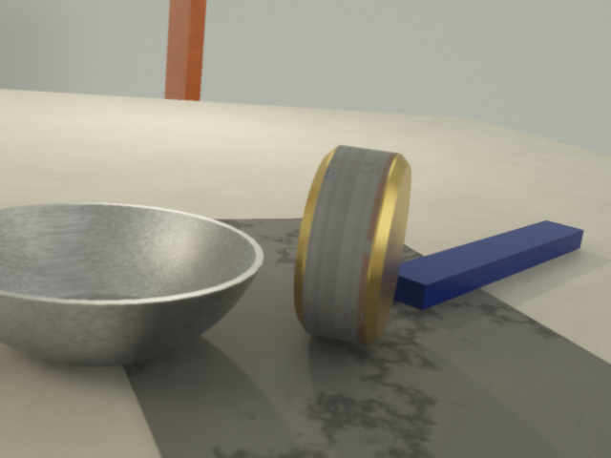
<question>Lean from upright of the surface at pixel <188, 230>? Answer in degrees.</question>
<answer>22</answer>
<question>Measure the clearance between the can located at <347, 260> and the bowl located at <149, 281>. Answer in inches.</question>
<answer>0.5</answer>
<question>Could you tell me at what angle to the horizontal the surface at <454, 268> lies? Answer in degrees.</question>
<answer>1</answer>
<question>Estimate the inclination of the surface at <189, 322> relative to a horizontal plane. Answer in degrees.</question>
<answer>60</answer>
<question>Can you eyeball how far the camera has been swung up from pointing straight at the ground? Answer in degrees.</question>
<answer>75</answer>
